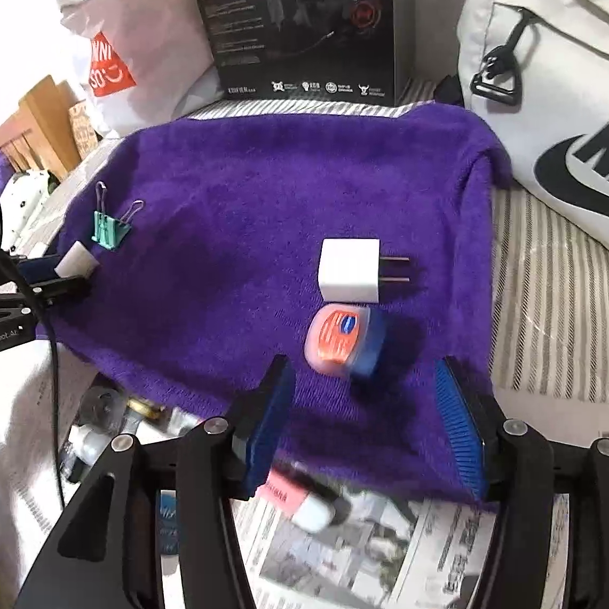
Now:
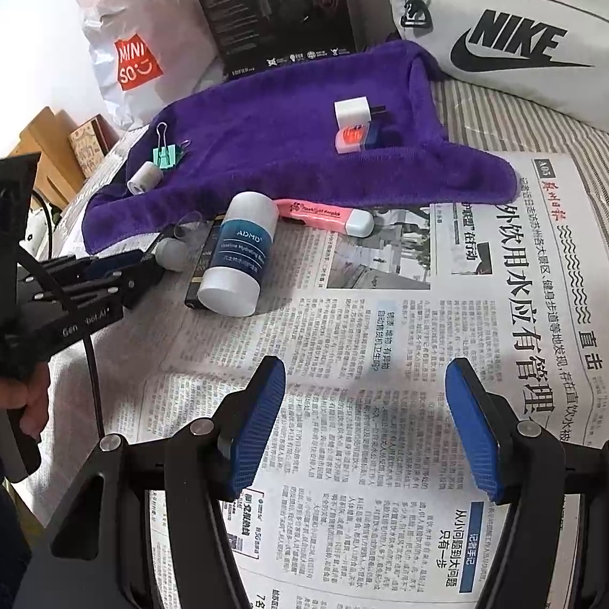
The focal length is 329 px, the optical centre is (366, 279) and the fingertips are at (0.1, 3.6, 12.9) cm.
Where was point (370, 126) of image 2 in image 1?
[372, 319]
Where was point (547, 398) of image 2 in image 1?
out of view
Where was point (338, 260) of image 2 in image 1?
[278, 547]
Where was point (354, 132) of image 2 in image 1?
[340, 337]
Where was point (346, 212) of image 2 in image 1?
[296, 498]
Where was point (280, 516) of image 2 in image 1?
out of view
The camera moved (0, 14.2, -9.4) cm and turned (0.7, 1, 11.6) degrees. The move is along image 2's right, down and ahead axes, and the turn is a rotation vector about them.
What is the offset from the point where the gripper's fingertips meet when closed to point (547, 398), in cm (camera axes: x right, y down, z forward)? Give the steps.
Match in image 1: out of view, so can't triangulate
Estimated depth ≈ 13.1 cm
Right of the camera ≈ 8.6 cm
Down from the camera ≈ 5.7 cm
Offset = (right, down, depth) - fingertips = (8.6, 5.7, 13.1) - (0.1, 3.6, 12.9) = (8.5, 2.1, 0.2) cm
Would closing now pinch that exact spot? no
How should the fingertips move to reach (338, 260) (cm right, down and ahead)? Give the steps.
Match in image 1: (278, 547)
Lens distortion: too large to triangulate
Estimated depth ≈ 20.3 cm
Right of the camera = (x - centre x) * depth / focal length = (338 - 366) * 20.3 / 329 = -1.7 cm
Down from the camera = (y - centre y) * depth / focal length = (260 - 279) * 20.3 / 329 = -1.2 cm
Offset = (right, down, depth) - fingertips = (-1.7, -1.2, 20.3) - (0.1, 3.6, 12.9) = (-1.8, -4.8, 7.4) cm
Would closing now pinch that exact spot? no
